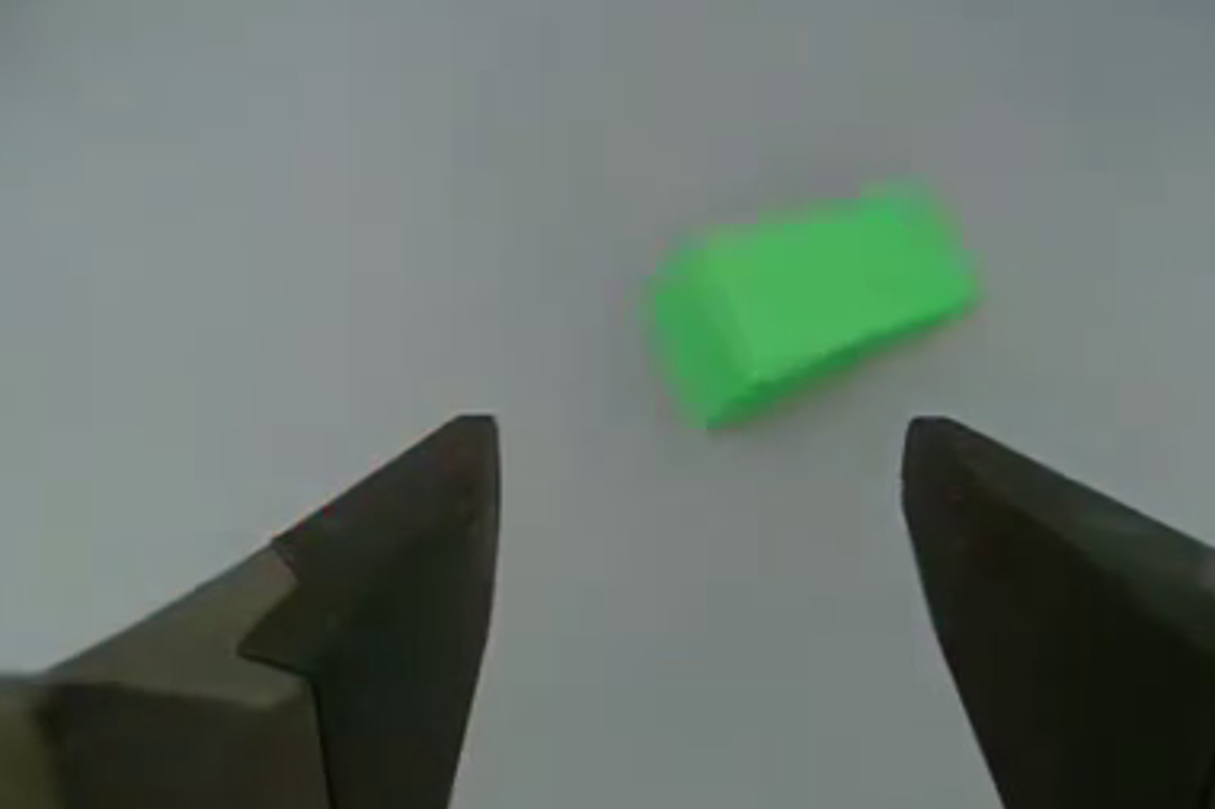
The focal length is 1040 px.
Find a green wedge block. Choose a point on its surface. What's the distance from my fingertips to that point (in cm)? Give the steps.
Where the fingertips would meet: pixel (709, 477), depth ≈ 11.0 cm
Green wedge block: pixel (813, 308), depth ≈ 20.1 cm
Ahead = object depth − fingertip depth = 20.1 − 11.0 = 9.1 cm
Right of the fingertips ≈ 2.9 cm
Down from the fingertips ≈ -1.7 cm
Total distance = √(ahead² + right² + down²) = √(9.1² + 2.9² + (-1.7)²) = 9.7 cm
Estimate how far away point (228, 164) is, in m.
0.227
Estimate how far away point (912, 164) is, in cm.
22.9
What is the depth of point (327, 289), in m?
0.219
